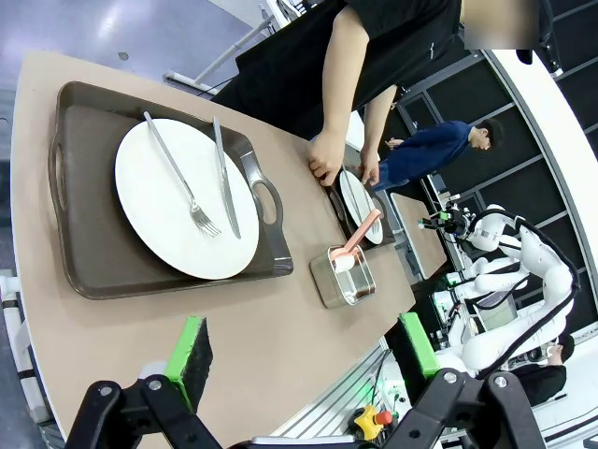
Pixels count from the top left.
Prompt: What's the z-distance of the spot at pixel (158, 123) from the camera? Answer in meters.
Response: approx. 0.455 meters

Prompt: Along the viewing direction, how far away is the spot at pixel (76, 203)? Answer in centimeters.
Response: approx. 32.5 centimeters

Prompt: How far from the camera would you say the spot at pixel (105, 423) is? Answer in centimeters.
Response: approx. 7.5 centimeters

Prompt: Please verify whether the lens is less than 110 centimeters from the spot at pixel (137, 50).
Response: no

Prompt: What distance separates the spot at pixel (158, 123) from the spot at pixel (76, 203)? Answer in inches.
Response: approx. 7.4 inches

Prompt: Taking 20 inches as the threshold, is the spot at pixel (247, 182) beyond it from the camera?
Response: yes

